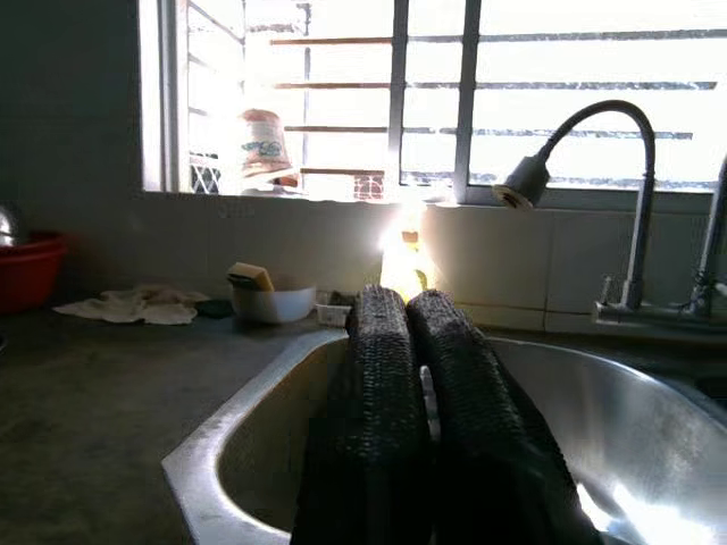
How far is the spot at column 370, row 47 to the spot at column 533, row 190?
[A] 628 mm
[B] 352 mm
A
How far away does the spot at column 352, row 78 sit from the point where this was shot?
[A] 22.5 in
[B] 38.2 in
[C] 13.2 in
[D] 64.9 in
B
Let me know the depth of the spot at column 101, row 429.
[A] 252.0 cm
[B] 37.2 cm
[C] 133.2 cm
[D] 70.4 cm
B
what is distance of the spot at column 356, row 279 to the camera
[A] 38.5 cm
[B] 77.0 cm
B
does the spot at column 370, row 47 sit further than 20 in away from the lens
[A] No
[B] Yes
B
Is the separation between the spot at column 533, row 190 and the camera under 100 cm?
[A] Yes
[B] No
A
